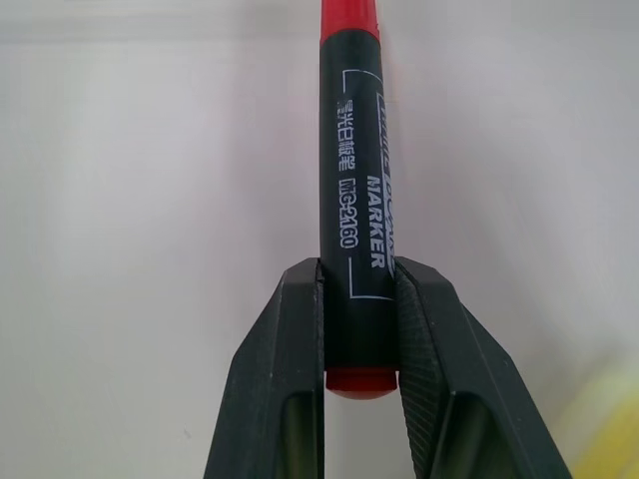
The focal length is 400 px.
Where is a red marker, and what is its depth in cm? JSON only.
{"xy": [357, 190], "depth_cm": 9.2}
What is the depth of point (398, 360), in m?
0.082
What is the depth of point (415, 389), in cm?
7.0
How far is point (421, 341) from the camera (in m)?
0.067
